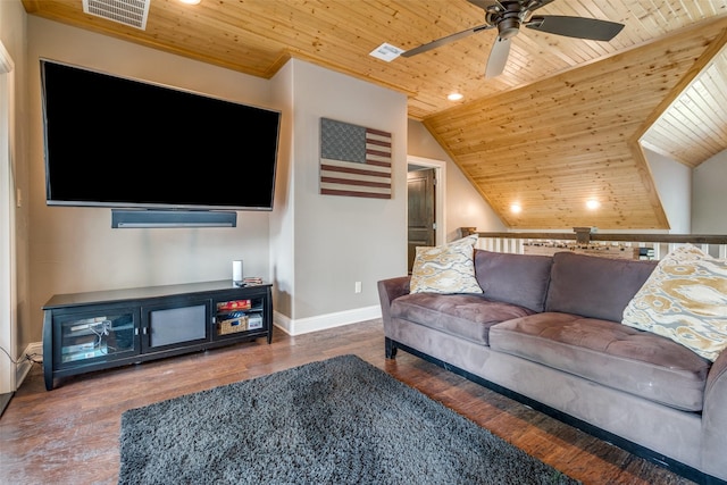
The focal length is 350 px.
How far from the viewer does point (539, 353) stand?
5.88 feet

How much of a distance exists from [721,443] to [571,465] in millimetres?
521

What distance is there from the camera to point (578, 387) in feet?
5.43

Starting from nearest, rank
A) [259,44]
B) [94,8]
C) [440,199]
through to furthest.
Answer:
[94,8], [259,44], [440,199]

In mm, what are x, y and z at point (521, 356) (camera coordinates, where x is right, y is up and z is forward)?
(845, -605, 1881)

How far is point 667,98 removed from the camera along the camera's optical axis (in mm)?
3580

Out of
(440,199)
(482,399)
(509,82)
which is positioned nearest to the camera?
(482,399)

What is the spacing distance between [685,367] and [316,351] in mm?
2309

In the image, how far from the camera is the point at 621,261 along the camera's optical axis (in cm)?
216

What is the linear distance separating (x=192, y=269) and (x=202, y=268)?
91 mm

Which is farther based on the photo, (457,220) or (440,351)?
(457,220)

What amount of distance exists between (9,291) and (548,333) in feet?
10.2

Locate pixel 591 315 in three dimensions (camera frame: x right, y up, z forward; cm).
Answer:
(136, -43, 210)

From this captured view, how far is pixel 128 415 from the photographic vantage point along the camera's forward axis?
6.25 feet

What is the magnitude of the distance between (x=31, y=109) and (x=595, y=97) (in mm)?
5225

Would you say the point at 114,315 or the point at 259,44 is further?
the point at 259,44

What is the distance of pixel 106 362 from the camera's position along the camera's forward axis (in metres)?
2.43

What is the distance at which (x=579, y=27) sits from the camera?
206 cm

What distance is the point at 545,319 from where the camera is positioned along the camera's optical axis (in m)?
2.04

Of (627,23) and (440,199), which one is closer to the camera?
(627,23)

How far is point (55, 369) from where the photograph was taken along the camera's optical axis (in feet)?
7.38

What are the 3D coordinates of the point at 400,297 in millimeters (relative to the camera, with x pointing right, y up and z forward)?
(290, -428, 2771)

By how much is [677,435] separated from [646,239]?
9.77 ft
